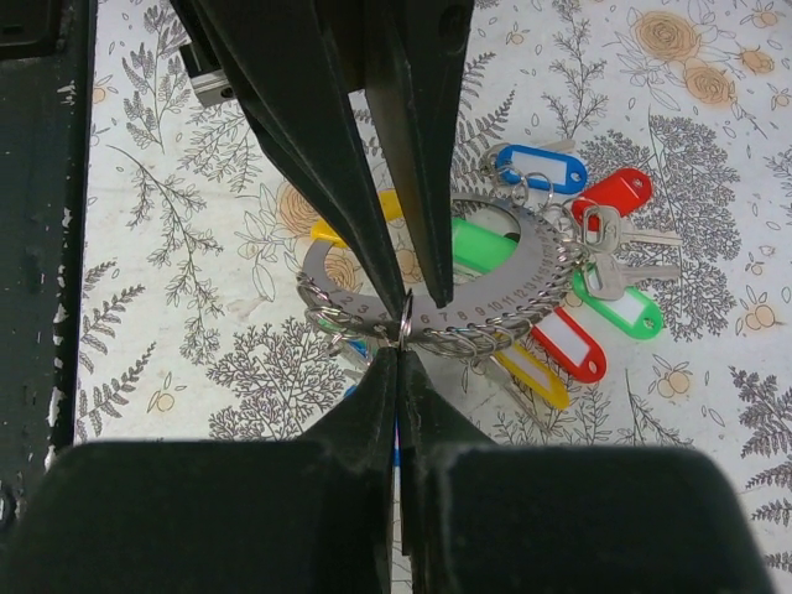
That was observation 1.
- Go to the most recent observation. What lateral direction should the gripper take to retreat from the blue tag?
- left
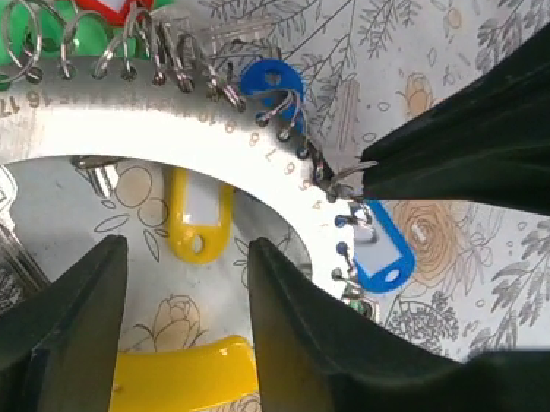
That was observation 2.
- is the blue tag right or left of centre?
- right
